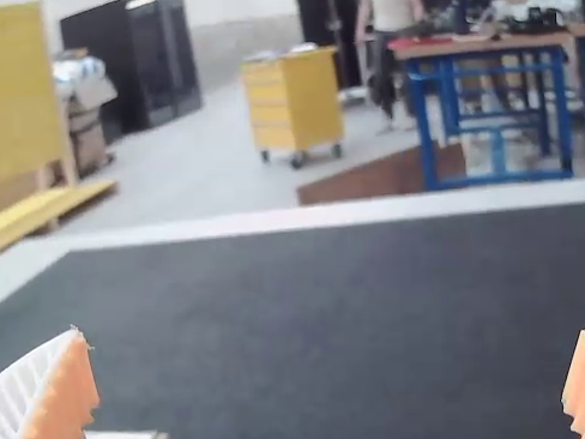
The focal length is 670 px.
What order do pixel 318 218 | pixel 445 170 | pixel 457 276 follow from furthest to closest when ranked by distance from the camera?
pixel 445 170, pixel 318 218, pixel 457 276

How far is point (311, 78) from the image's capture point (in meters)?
5.104

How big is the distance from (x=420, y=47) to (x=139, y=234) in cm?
200.6

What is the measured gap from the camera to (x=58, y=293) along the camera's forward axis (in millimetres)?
983

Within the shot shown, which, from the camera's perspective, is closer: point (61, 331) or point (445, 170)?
point (61, 331)

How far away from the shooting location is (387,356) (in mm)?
603

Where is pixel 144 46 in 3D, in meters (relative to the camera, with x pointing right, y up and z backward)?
(-1.739, 2.033, -7.292)

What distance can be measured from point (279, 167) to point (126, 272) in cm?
425.6

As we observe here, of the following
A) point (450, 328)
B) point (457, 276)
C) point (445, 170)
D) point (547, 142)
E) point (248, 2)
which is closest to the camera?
point (450, 328)

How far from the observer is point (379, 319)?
0.685 m

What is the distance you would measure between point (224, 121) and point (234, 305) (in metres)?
7.037

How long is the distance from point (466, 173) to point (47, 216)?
3.208 m

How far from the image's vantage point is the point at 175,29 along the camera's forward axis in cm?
779.8

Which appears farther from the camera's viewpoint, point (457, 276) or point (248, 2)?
point (248, 2)

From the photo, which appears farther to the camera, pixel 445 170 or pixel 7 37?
pixel 7 37

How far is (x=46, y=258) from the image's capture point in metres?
1.210

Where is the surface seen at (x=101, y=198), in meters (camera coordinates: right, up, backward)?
(-1.646, 0.191, -5.470)

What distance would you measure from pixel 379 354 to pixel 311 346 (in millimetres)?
77

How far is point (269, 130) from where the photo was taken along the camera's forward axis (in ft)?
17.469

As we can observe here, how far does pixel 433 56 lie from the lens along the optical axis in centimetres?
299.6

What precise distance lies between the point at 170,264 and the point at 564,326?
2.048ft

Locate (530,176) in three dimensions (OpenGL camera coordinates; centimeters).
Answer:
(121.1, 22.7, -319.9)

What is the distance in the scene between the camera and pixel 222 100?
28.266 feet
